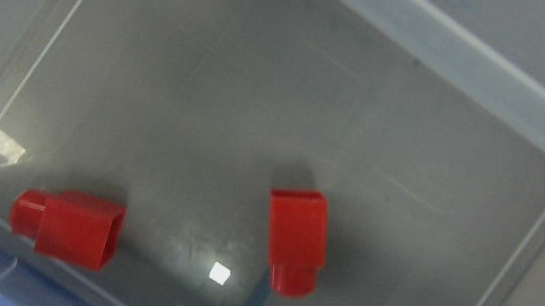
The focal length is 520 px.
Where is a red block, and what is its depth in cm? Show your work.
Location: (299, 212)
Opposite edges: (296, 297), (299, 191)
Apparent size = √((299 - 296)² + (297 - 191)²) = 106 px
Real size ≈ 5.9 cm
Distance from the camera = focal length · real size / apparent size = 520 · 5.9 / 106 = 28.9 cm
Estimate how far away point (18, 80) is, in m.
0.30
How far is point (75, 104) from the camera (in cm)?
30.7
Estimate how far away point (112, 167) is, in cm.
31.0
